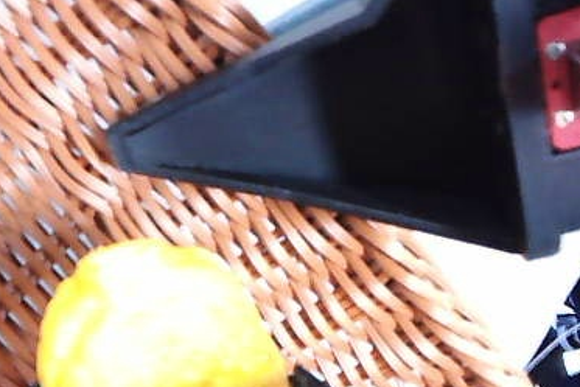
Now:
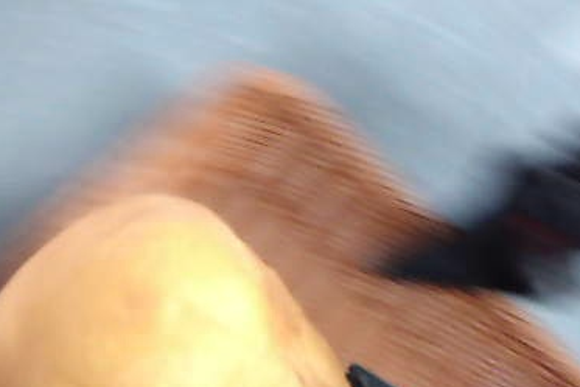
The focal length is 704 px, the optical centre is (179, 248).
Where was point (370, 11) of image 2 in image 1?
out of view
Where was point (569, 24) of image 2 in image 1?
out of view
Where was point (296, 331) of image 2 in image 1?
moved
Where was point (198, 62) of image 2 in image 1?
out of view
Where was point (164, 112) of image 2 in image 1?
out of view
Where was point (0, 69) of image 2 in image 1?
out of view
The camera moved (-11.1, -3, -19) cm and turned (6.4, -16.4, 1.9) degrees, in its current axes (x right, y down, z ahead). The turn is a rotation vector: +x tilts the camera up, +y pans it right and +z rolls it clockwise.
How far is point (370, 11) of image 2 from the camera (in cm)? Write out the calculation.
In image 1: out of view, so can't triangulate
Depth ≈ 61.7 cm
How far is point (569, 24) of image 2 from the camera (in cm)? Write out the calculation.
In image 1: out of view, so can't triangulate
Depth ≈ 68.2 cm
